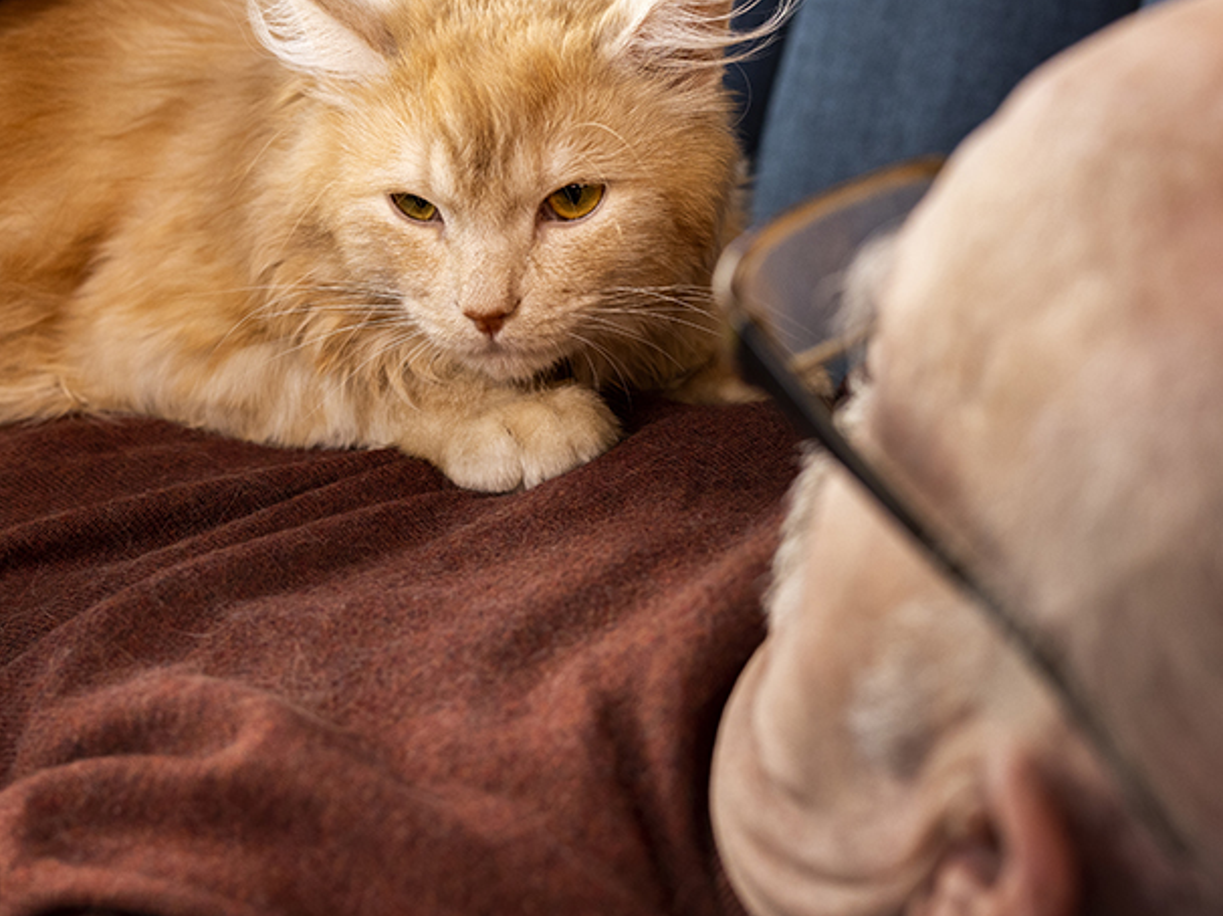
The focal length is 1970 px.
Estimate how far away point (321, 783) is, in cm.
36.4
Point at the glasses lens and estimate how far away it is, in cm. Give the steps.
Pixel: (822, 271)
Endpoints: (775, 344), (913, 160)
Span in pixels = √((913 − 775)² + (344 − 160)²) = 230 px
Actual span ≈ 4.1 cm
Distance from the camera = focal length × actual span / span in pixels = 1970 × 4.1 / 230 = 35.1 cm
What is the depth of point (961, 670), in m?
0.310
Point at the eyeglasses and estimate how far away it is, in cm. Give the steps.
Pixel: (828, 358)
Endpoints: (775, 218), (1177, 858)
Span in pixels = √((1177 − 775)² + (858 − 218)²) = 756 px
Actual span ≈ 13.3 cm
Distance from the camera = focal length × actual span / span in pixels = 1970 × 13.3 / 756 = 34.7 cm
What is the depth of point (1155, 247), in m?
0.283
